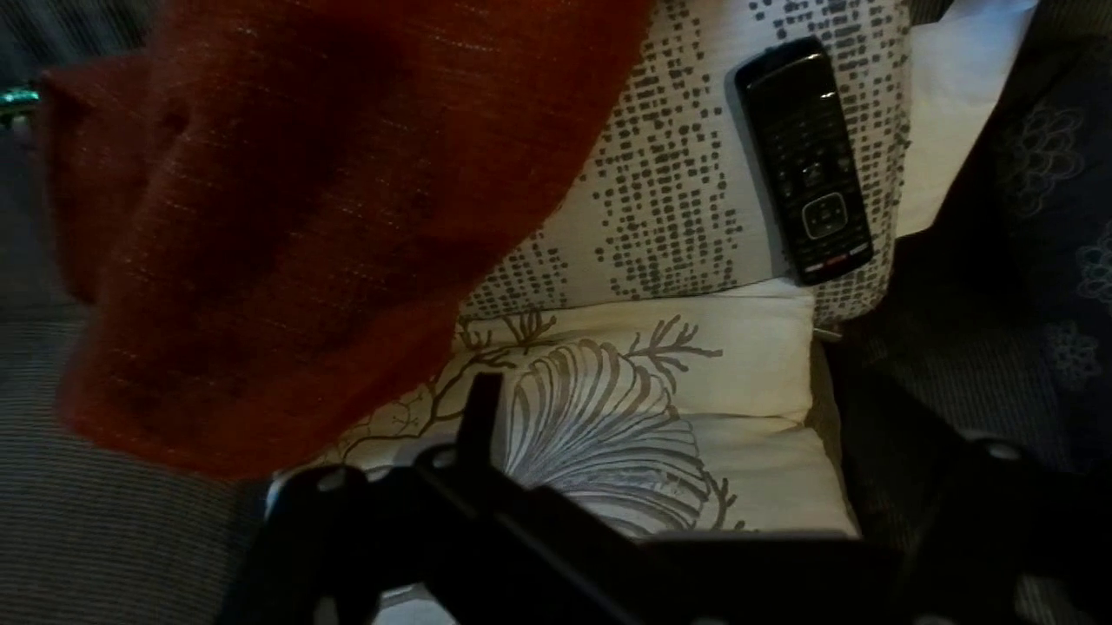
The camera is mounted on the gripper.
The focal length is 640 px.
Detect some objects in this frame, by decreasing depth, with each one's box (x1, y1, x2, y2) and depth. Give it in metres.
- dark floral pillow: [996, 40, 1112, 470]; 0.474 m
- white shell print pillow: [317, 283, 855, 623]; 0.439 m
- black remote control: [733, 37, 874, 286]; 0.371 m
- red cloth: [40, 0, 651, 478]; 0.333 m

